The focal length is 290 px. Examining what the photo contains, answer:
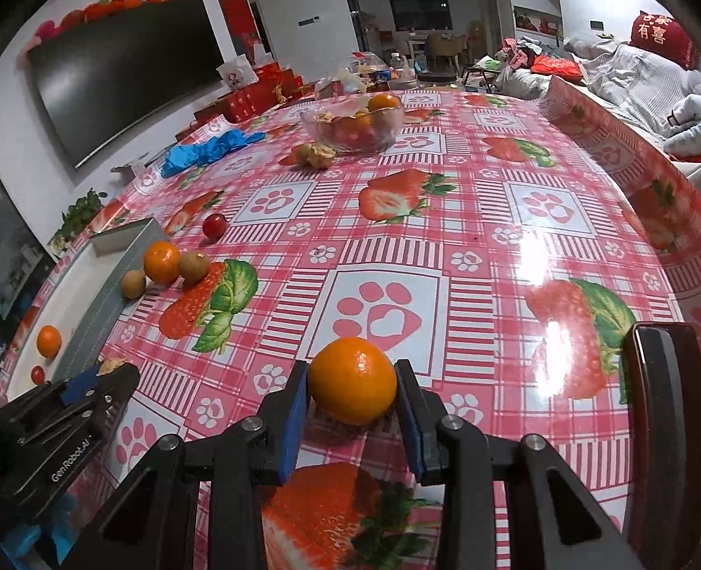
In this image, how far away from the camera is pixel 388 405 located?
10.0cm

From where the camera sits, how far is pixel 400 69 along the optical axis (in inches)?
44.89

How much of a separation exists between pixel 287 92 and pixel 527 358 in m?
2.983

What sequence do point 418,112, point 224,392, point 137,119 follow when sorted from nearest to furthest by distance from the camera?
point 224,392 < point 418,112 < point 137,119

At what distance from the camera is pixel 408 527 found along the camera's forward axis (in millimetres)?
81

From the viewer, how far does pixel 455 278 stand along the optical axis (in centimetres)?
16.1

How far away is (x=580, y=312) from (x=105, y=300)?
1.206ft

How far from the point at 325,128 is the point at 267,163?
0.104m

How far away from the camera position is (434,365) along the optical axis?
12.9 centimetres

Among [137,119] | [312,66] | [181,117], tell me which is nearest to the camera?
[137,119]

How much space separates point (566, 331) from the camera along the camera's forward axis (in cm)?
12.1

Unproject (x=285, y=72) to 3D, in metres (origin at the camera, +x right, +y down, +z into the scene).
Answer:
(-0.641, -2.139, 2.225)

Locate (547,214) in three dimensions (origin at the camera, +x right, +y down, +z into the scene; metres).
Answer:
(0.158, -0.058, 0.184)

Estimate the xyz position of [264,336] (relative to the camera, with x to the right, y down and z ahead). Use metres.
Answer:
(-0.051, 0.030, 0.160)

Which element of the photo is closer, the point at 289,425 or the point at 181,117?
the point at 289,425

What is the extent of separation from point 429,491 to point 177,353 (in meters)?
0.172

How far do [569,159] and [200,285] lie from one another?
40.8 centimetres

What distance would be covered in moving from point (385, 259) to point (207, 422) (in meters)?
0.144

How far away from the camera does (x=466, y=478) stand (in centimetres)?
5.0

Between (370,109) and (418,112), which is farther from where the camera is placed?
(418,112)

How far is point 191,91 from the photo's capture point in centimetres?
176.8

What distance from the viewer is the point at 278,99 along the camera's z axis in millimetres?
2188

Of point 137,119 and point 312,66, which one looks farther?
point 312,66
